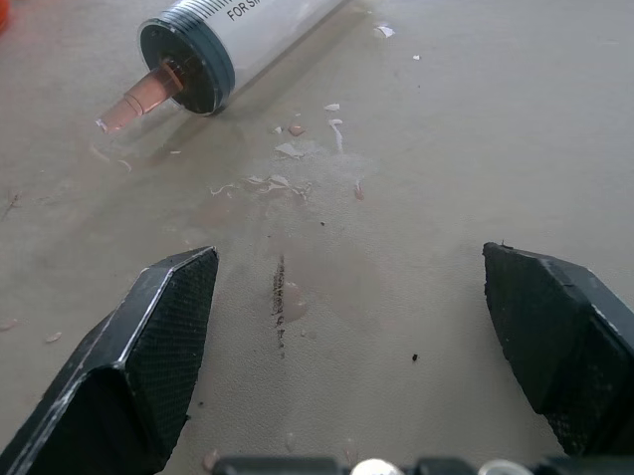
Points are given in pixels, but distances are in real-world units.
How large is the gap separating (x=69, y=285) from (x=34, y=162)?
59 mm

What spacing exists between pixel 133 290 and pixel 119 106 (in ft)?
0.315

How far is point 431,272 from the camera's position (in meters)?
0.111

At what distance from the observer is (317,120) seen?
0.149 meters

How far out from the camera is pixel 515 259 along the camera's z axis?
0.086 meters

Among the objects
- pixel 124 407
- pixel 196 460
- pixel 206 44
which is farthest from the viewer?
pixel 206 44

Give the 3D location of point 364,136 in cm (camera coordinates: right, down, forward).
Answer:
(1.7, -3.6, 14.2)

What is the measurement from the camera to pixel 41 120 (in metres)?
0.154

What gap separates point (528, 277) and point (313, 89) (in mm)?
113

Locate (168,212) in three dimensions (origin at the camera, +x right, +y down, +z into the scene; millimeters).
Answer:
(-50, -8, 131)

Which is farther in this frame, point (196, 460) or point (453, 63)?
point (453, 63)

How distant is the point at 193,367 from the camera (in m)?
0.080

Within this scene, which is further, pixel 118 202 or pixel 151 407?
pixel 118 202

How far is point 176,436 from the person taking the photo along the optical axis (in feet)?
0.231

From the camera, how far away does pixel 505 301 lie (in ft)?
0.285

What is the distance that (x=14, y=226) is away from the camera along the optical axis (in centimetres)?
12.5

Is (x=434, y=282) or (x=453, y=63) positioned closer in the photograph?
(x=434, y=282)

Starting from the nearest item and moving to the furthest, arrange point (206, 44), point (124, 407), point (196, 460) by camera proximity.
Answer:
point (124, 407) → point (196, 460) → point (206, 44)

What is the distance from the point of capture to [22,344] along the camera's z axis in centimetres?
10.2

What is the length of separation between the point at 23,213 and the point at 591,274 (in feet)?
0.521

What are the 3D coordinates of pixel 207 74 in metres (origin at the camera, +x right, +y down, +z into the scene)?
(-0.037, -0.055, 0.130)

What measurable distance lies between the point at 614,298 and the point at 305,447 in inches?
2.68
